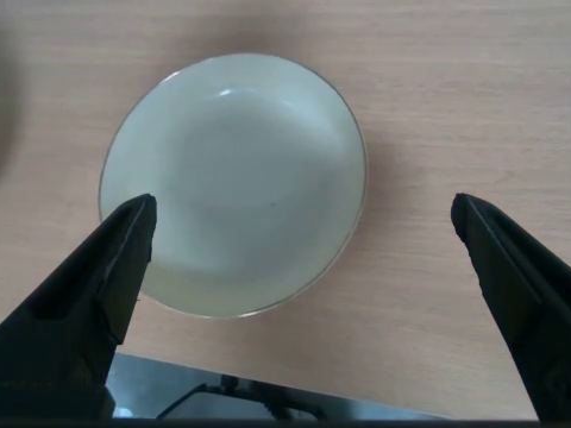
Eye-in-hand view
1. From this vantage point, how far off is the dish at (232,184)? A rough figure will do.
It's about 24 cm away.
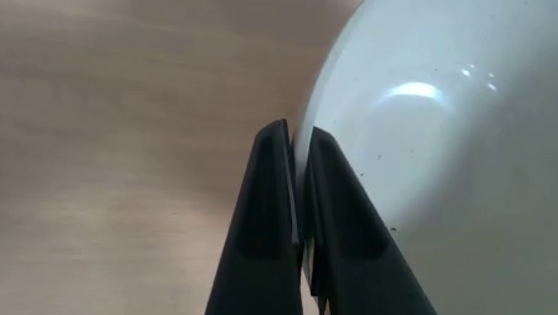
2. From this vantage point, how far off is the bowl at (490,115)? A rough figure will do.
It's about 17 cm away.
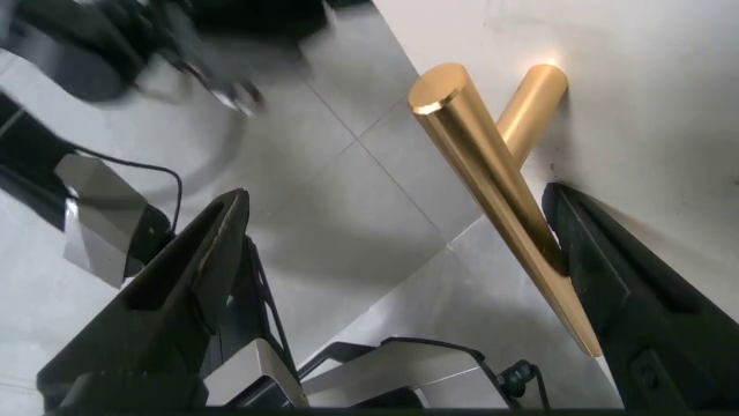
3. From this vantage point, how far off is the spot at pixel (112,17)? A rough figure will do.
It's about 29 cm away.
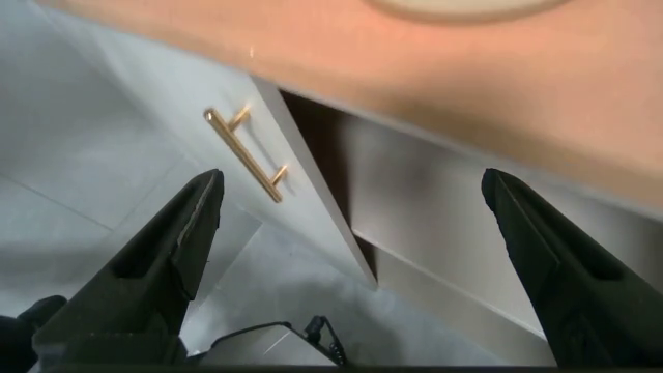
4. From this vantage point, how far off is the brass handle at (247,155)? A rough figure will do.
It's about 32 cm away.
